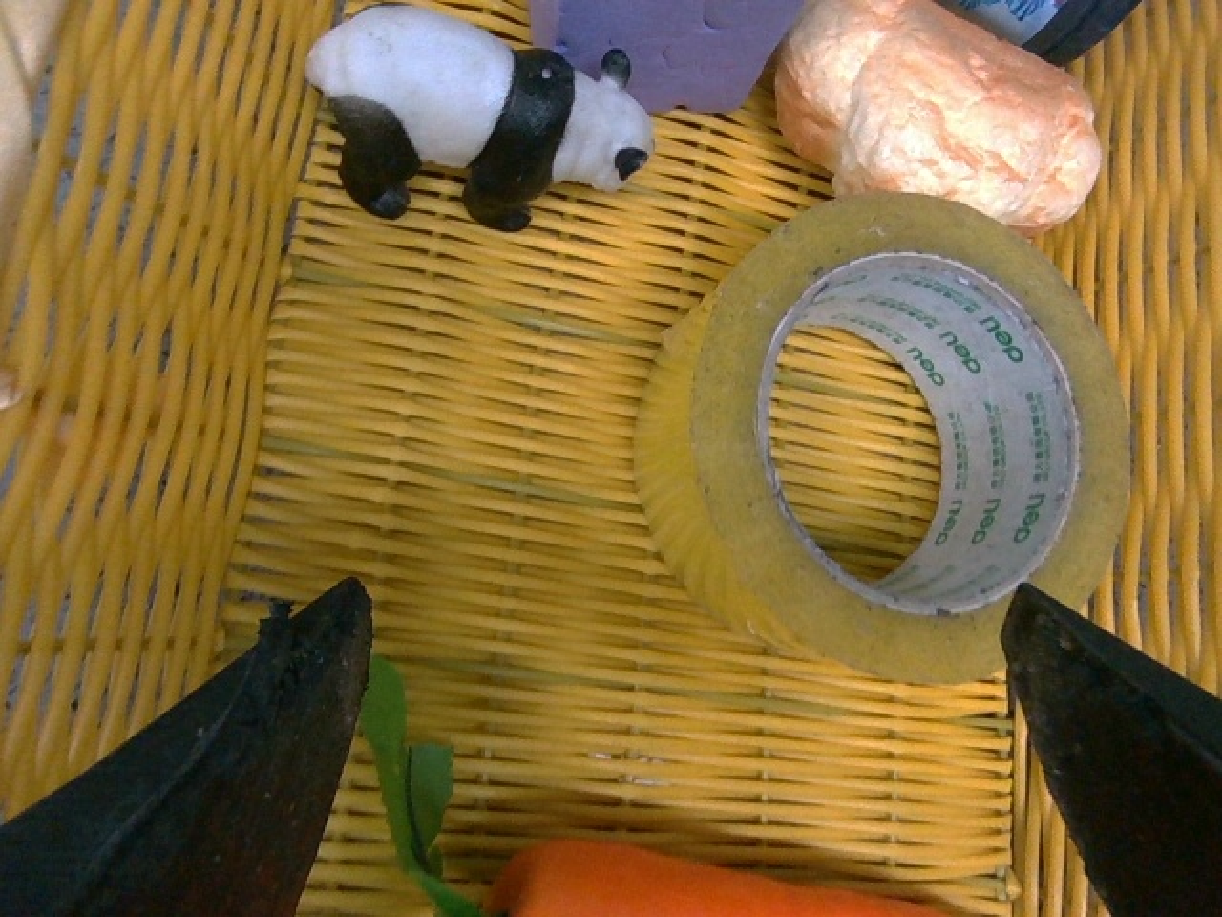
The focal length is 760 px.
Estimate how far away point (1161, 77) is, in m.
0.221
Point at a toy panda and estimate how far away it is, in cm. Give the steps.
Pixel: (478, 115)
Edges: (329, 105), (654, 137)
Span in pixels = sqrt((654 - 329)**2 + (137 - 105)**2) = 327 px
Actual span ~ 7.4 cm
Depth = focal length * actual span / span in pixels = 760 * 7.4 / 327 = 17.2 cm
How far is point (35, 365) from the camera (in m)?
0.126
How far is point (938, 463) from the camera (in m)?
0.221
